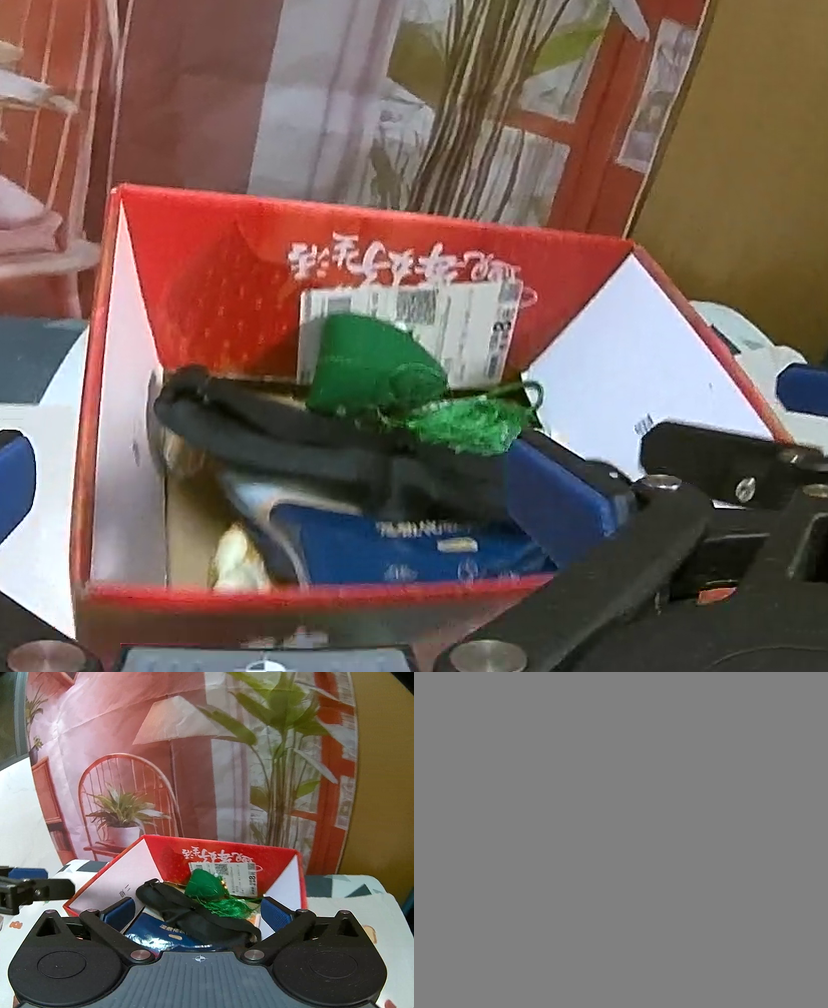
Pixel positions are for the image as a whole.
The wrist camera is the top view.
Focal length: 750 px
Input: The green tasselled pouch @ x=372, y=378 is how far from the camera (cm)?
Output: It's 38.6 centimeters away.
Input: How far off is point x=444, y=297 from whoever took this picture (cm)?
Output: Estimated at 42.4 centimeters.
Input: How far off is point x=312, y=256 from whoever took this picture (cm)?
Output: Close to 38.6 centimeters.
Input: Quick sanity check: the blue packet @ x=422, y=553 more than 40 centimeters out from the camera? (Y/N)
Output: N
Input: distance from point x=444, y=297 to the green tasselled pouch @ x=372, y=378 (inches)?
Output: About 2.7 inches apart.
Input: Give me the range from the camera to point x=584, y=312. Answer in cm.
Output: Looks like 46.0 centimeters.
